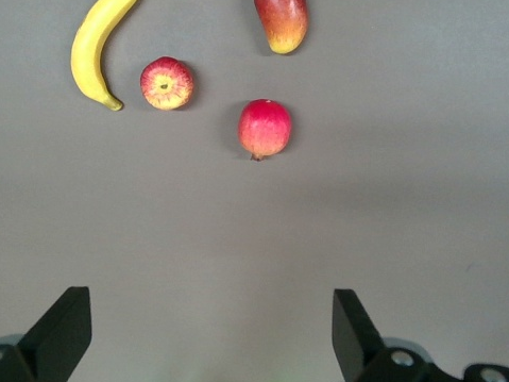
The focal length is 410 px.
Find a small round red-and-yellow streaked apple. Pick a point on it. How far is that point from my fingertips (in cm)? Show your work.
Where the fingertips would meet: pixel (211, 310), depth ≈ 16.4 cm
Small round red-and-yellow streaked apple: pixel (166, 81), depth ≈ 55.6 cm
Ahead = object depth - fingertip depth = 55.6 - 16.4 = 39.2 cm
Right of the fingertips ≈ -8.5 cm
Down from the fingertips ≈ -16.1 cm
Distance = √(ahead² + right² + down²) = √(39.2² + (-8.5)² + (-16.1)²) = 43.2 cm
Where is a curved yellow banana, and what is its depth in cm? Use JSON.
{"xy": [112, 6], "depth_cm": 56.5}
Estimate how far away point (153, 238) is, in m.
0.67
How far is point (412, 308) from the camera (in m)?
0.67
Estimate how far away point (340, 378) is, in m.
0.70
